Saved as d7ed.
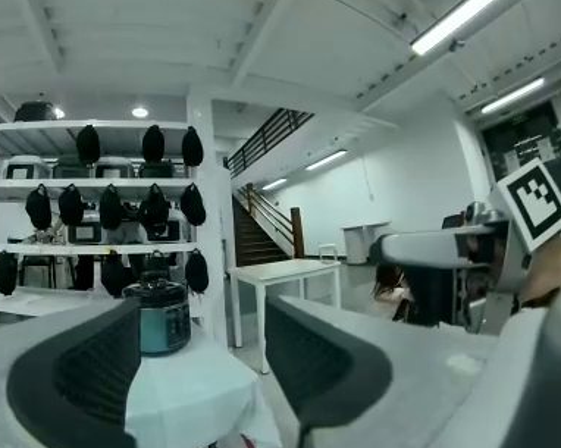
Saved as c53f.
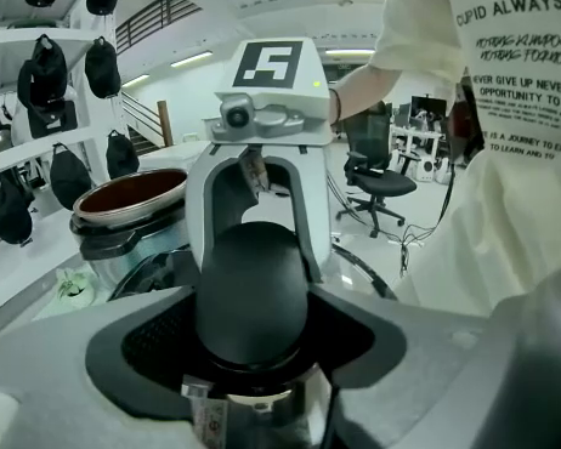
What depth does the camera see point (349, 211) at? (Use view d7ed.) That's 5.01 meters.
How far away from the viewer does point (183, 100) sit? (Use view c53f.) Estimated at 3.58 meters.
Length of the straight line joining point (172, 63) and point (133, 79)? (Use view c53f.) 1.44 meters or so.
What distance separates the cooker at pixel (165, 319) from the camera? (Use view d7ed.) Approximately 0.63 meters.
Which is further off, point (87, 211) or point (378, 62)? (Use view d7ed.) It's point (378, 62).
